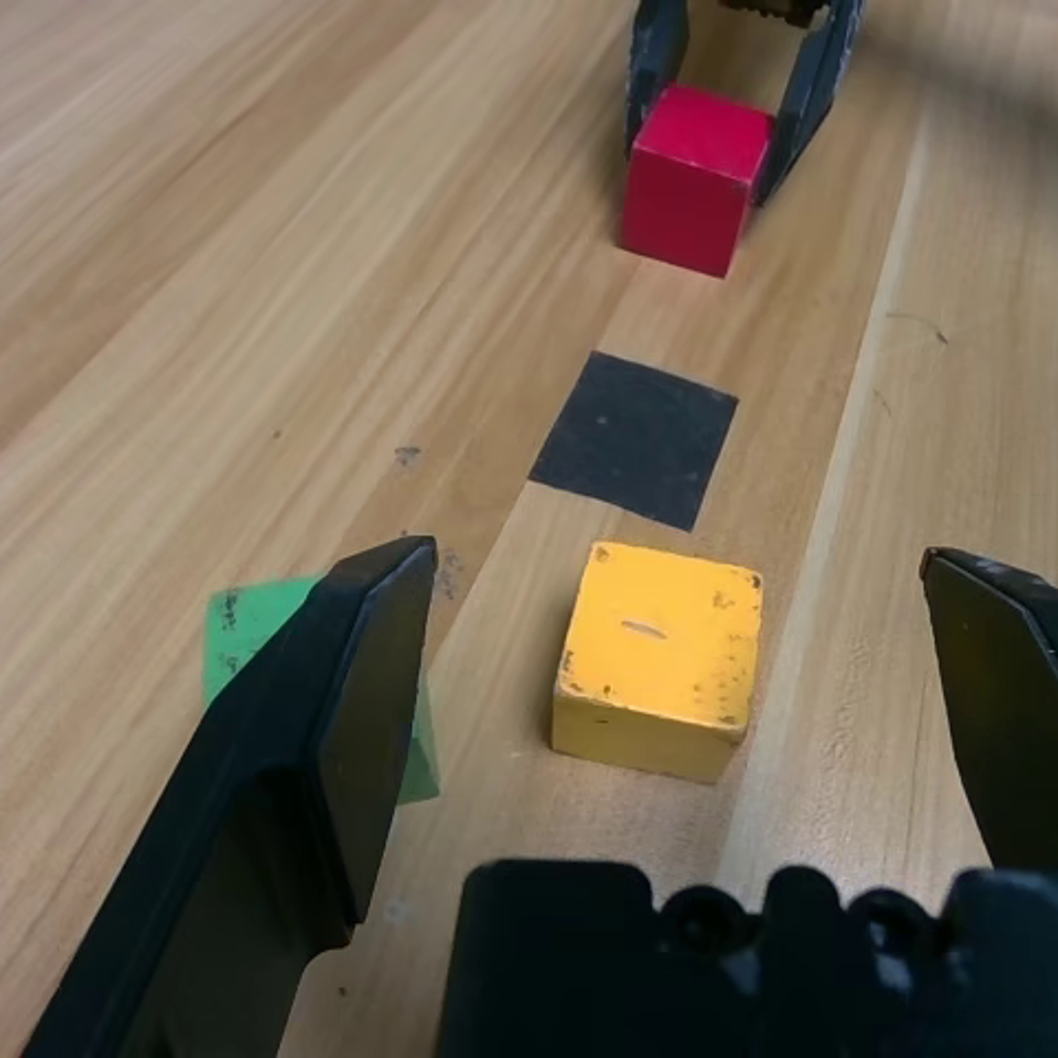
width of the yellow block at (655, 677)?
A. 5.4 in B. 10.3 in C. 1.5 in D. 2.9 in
C
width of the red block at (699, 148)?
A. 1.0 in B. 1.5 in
B
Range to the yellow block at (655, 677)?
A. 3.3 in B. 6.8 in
B
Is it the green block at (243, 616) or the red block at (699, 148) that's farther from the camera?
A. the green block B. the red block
B
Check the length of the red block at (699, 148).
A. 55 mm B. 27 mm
A
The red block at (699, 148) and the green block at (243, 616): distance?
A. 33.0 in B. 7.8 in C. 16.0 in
B
